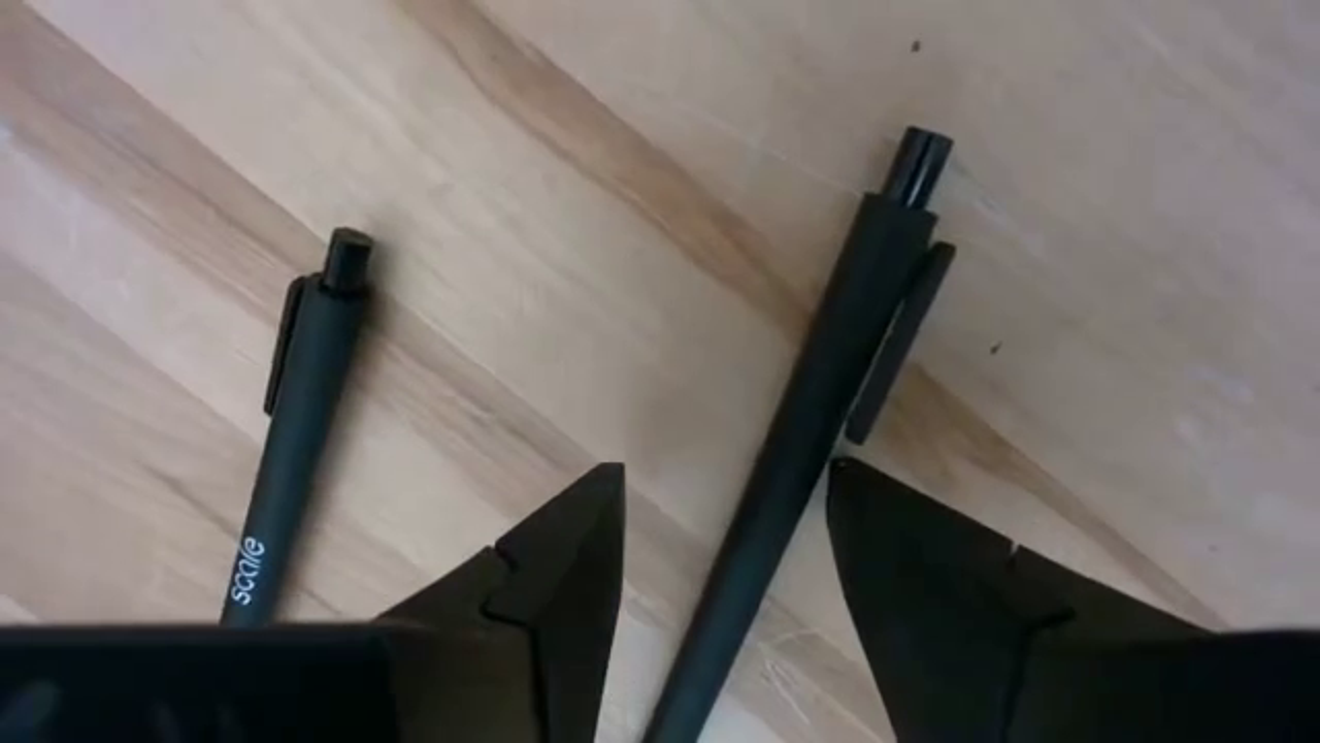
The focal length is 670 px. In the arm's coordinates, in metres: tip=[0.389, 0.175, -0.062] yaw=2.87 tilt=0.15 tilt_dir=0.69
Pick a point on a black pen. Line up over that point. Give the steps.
Black pen: at (815, 393)
Spot straight below the gripper: (727, 457)
Gap right in the picture ≈ 0.013 m
Gap up in the picture ≈ 0.016 m
Picture right, in the arm's axes = (cos(yaw), sin(yaw)) = (cos(2.87), sin(2.87)) = (-0.963, 0.268)
Picture up, in the arm's axes = (-sin(yaw), cos(yaw)) = (-0.268, -0.963)
Move = gap right × picture right + gap up × picture up = 0.013 × (-0.963, 0.268) + 0.016 × (-0.268, -0.963) = (-0.017, -0.012) m
Target = tip + move = (0.389, 0.175) + (-0.017, -0.012) = (0.372, 0.163) m
Distance to move = √((-0.017)² + (-0.012)²) = 0.021 m
Lined up before moving (within 0.02 m)? 0.021 ≥ 0.02, so no
